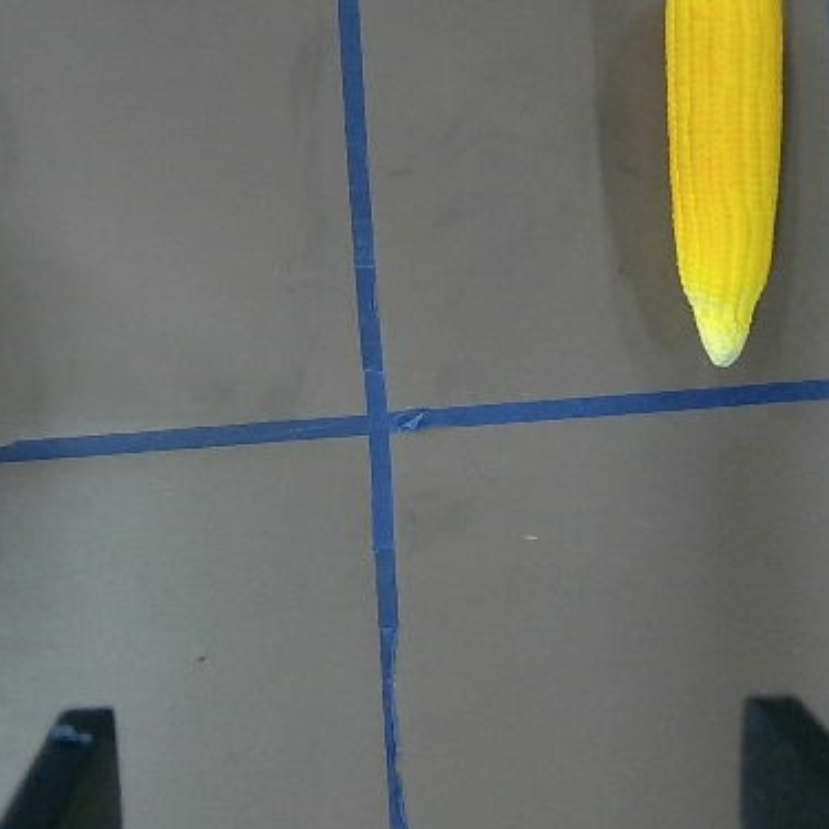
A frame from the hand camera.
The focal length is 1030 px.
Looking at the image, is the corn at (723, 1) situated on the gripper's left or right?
Right.
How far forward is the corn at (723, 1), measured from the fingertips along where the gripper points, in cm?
30.6 cm.
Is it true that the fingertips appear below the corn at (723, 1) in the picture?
Yes.
